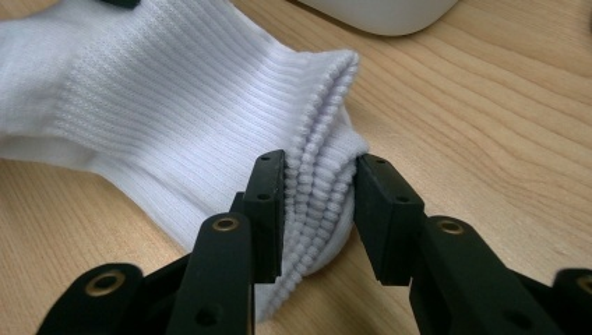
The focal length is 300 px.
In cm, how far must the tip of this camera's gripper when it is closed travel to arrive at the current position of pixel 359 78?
6.4

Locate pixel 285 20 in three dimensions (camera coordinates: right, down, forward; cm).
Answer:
(-0.6, -8.3, 17.1)

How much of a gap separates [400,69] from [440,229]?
10.3cm

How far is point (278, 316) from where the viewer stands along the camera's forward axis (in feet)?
0.344

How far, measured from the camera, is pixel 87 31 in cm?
10.6

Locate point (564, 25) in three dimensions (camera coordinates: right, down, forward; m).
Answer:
(0.130, -0.068, 0.146)

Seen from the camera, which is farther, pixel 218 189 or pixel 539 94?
pixel 539 94

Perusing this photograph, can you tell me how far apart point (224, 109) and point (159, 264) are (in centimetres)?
6.2

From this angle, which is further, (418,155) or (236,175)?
(418,155)

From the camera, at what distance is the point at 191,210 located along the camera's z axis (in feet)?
0.344

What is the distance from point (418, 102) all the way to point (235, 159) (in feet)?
0.285

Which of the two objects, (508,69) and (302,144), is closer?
(302,144)

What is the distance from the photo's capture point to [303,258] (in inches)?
3.58

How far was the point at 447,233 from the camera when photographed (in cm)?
6.4

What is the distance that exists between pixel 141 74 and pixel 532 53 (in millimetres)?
171

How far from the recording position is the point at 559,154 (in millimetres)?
119

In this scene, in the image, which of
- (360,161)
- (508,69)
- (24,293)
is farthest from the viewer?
(508,69)

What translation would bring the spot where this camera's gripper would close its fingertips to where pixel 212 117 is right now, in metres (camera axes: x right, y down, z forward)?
(-0.040, -0.025, 0.001)

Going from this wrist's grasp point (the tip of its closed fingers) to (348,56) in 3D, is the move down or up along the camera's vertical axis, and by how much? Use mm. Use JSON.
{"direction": "up", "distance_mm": 43}

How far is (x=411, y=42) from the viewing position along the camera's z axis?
0.153 metres

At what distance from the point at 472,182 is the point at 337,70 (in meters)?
0.070

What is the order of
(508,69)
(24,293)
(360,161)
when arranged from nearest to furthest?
(360,161) → (24,293) → (508,69)

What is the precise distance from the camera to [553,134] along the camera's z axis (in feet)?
0.402

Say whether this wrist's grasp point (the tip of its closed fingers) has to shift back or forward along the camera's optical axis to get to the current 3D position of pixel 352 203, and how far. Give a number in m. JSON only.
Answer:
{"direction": "back", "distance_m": 0.018}

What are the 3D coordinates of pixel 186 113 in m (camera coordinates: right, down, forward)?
(-0.040, -0.020, 0.111)

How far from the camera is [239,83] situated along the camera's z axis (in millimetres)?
114

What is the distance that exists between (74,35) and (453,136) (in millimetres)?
149
